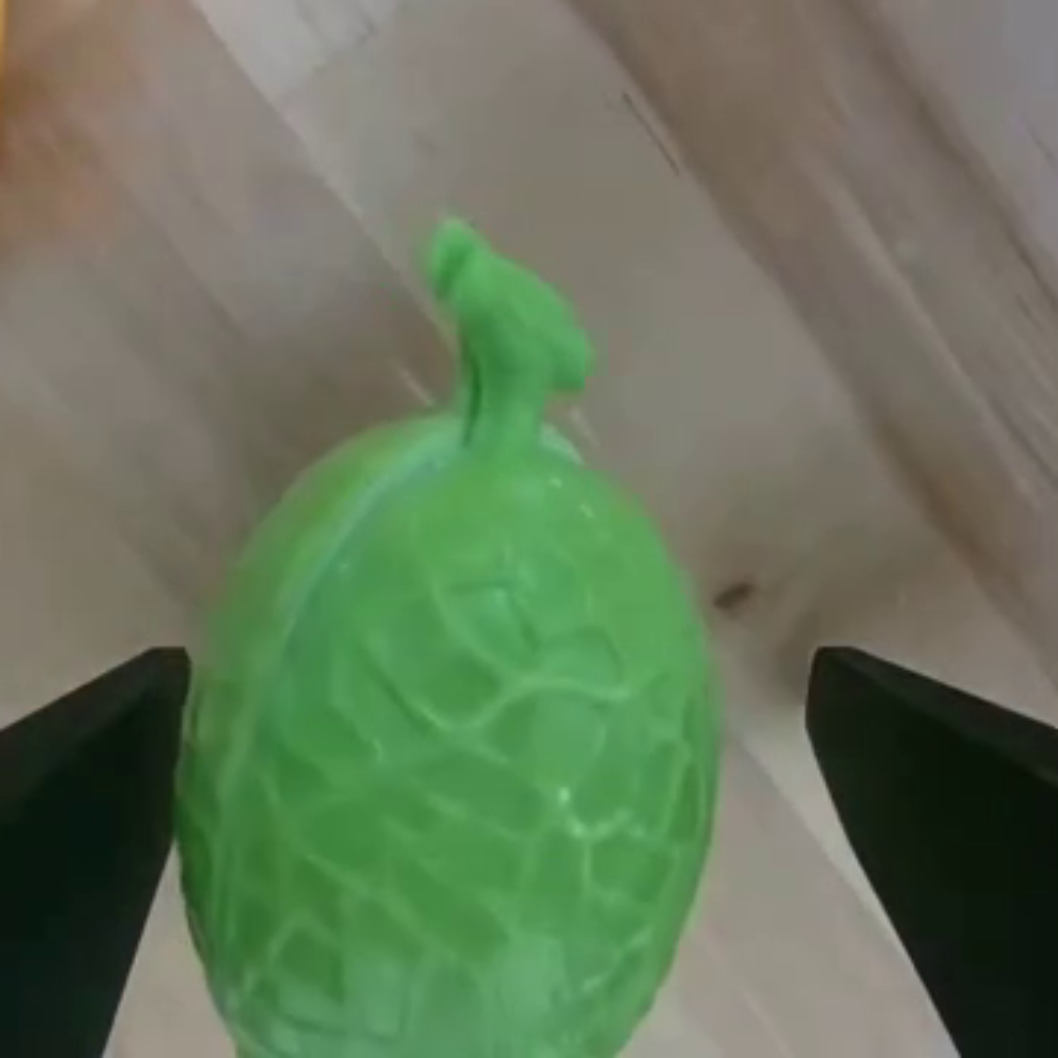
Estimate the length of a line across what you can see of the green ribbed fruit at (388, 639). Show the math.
Real size ≈ 4.7 cm
Opposite edges: (210, 639), (703, 639)
Size in the image = 703 - 210 = 493 px
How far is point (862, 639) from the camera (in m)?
0.109
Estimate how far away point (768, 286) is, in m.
0.102
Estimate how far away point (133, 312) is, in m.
0.106
